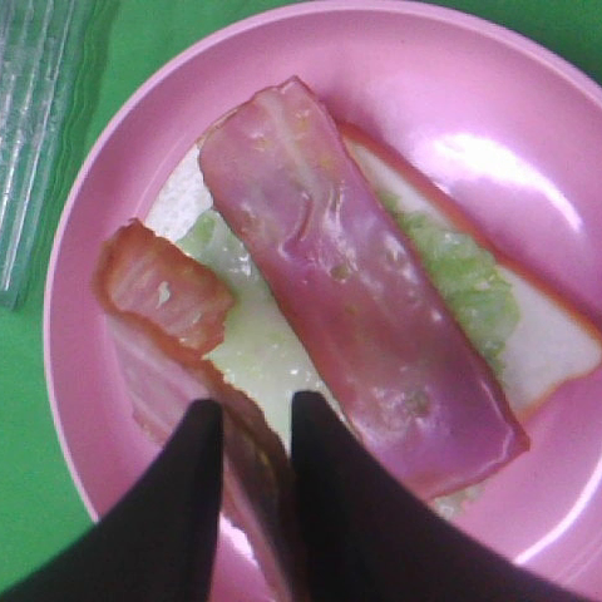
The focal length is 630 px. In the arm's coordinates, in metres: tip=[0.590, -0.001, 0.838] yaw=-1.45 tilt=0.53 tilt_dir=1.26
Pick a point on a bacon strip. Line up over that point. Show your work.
Bacon strip: pixel (418, 395)
Where the gripper would land: (352, 355)
Offset right in the image ≈ 0.019 m
Offset up in the image ≈ -0.009 m
Image right, in the arm's axes = (cos(yaw), sin(yaw)) = (cos(-1.45), sin(-1.45)) = (0.121, -0.993)
Image up, in the arm's axes = (-sin(yaw), cos(yaw)) = (0.993, 0.121)
Move = offset right × image right + offset up × image up = 0.019 × (0.121, -0.993) + (-0.009) × (0.993, 0.121) = (-0.007, -0.020) m
New position = tip + move = (0.590, -0.001) + (-0.007, -0.020) = (0.583, -0.021) m
Distance to move = √((-0.007)² + (-0.020)²) = 0.021 m
Lined up to begin with (within 0.02 m)? 0.021 ≥ 0.02, so no
